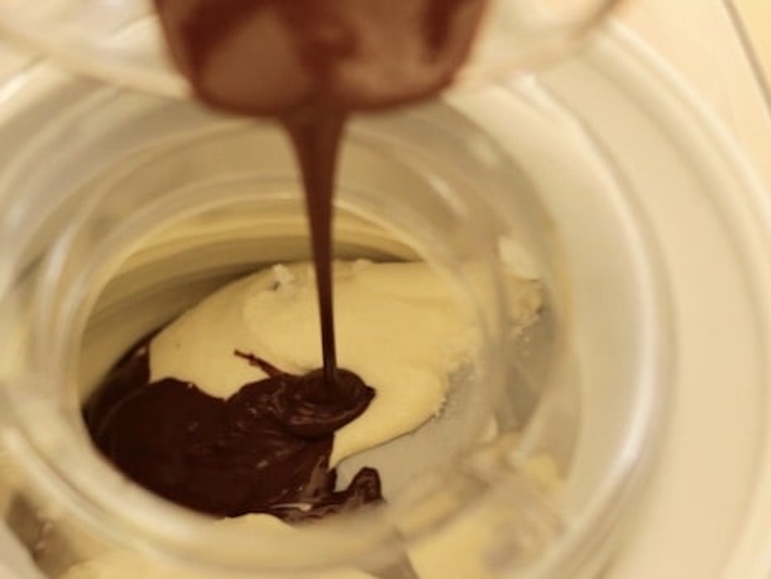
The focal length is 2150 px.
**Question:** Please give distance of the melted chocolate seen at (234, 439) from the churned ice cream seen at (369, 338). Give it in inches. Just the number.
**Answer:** 1.7

